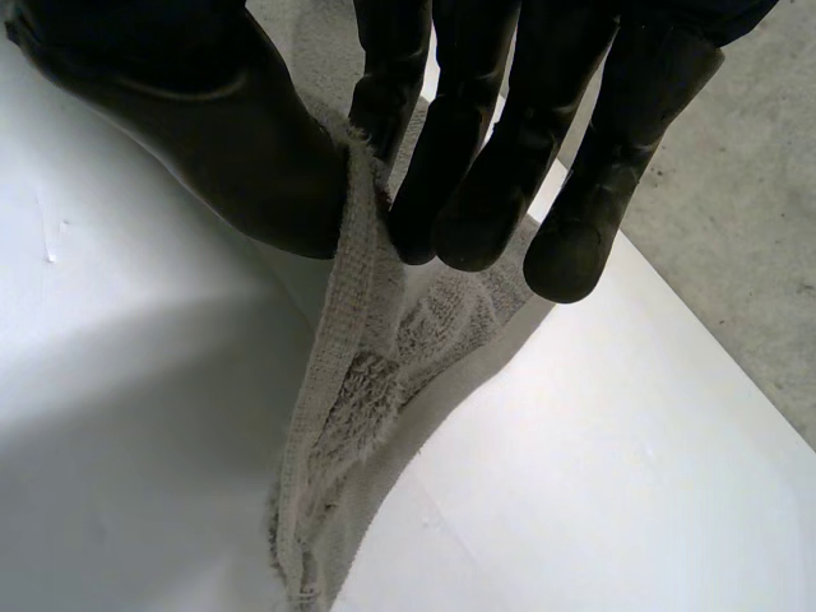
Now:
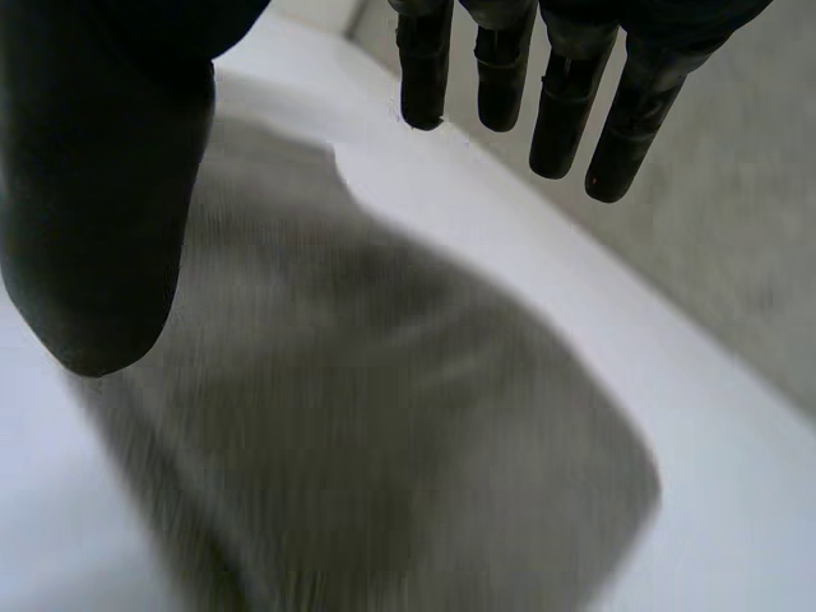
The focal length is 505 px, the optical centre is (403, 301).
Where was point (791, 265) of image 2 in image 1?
[682, 148]
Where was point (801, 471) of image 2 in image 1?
[649, 321]
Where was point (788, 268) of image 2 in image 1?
[679, 150]
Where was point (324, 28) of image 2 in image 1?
out of view
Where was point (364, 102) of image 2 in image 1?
out of view
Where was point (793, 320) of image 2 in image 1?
[675, 200]
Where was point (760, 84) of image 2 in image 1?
out of view
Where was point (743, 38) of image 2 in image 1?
out of view
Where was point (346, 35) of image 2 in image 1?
out of view
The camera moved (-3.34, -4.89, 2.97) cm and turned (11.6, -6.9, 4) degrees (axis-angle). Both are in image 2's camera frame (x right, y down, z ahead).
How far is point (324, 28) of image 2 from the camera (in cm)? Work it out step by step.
In image 1: out of view, so can't triangulate
Depth: about 87.6 cm
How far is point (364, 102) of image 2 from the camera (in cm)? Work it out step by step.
In image 1: out of view, so can't triangulate
Depth: about 68.6 cm
